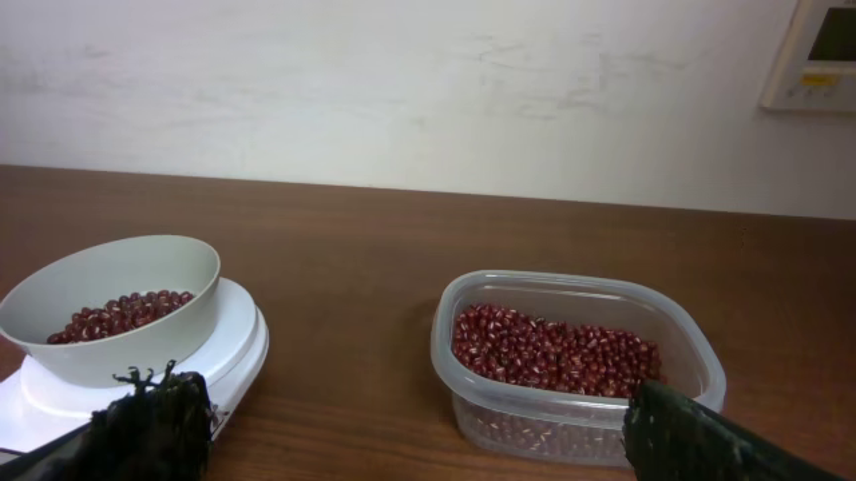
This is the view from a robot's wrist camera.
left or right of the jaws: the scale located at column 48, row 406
left
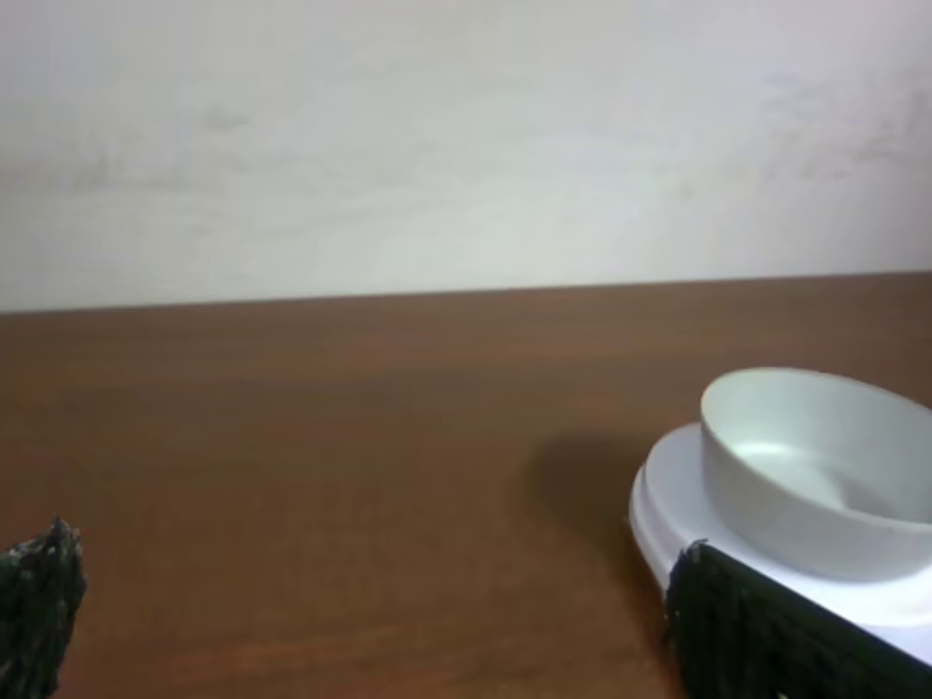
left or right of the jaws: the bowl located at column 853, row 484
right
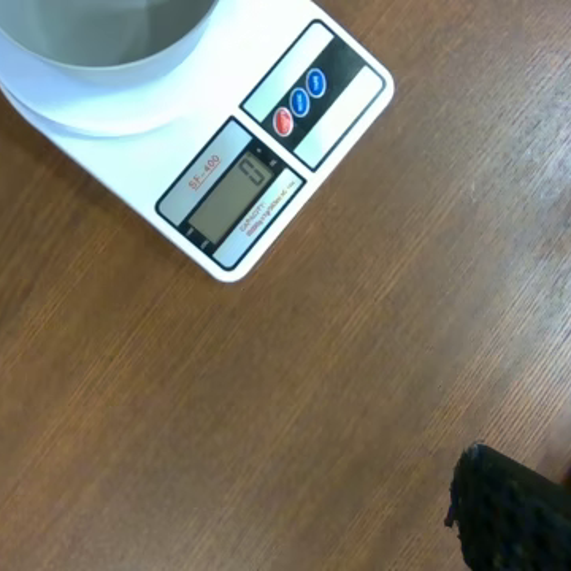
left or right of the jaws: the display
right
